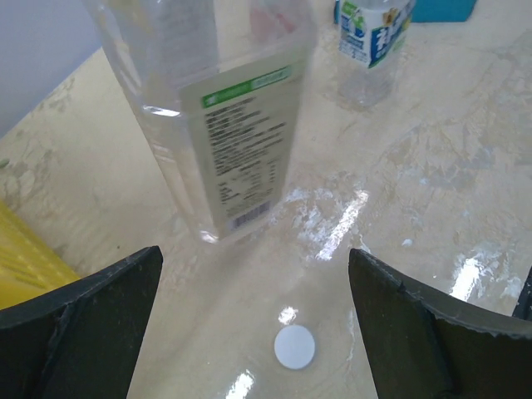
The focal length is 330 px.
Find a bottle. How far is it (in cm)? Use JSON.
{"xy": [374, 25], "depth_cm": 31.4}
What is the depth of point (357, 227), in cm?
35.4
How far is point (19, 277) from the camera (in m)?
0.22
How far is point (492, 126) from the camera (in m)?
0.38
